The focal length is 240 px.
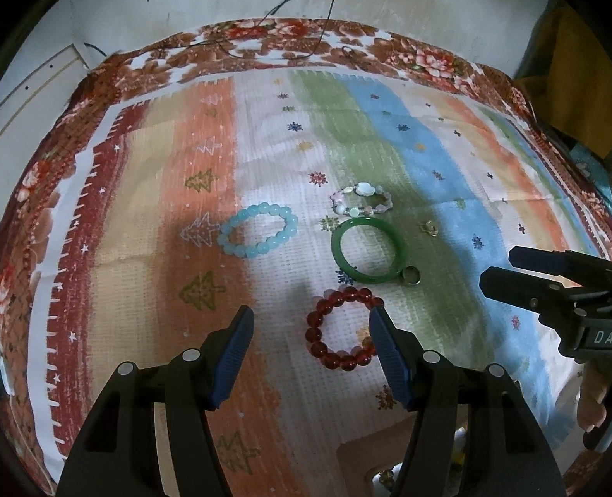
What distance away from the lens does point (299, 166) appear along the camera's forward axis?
27.5 cm

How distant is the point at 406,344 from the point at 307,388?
0.112 m

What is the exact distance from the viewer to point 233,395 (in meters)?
0.150

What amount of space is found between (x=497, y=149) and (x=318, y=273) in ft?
1.822

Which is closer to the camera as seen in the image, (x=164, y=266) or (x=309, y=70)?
(x=164, y=266)

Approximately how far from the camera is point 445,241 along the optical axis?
246 millimetres

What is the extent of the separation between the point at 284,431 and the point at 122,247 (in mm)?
238

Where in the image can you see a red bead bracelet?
[342,329]

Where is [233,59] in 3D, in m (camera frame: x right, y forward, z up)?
(-0.189, 0.448, 0.486)

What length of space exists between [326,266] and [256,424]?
0.491 ft

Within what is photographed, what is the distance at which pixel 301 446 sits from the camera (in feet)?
0.442

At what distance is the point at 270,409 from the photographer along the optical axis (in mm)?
148

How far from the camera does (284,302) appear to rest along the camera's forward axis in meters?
0.196

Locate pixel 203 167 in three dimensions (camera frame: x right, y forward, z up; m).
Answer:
(-0.126, 0.262, 0.100)

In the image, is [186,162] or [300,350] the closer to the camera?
[300,350]

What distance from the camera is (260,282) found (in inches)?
7.97

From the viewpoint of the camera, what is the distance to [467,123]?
16.90 inches

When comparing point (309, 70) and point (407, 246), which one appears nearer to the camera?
point (407, 246)
